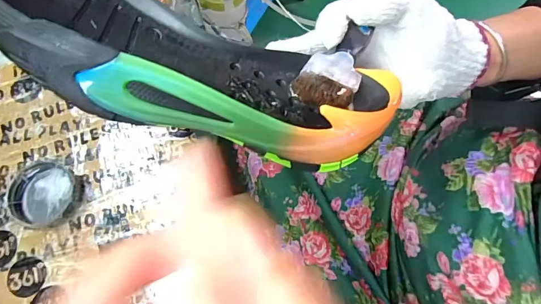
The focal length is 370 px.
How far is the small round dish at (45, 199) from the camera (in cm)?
35.6
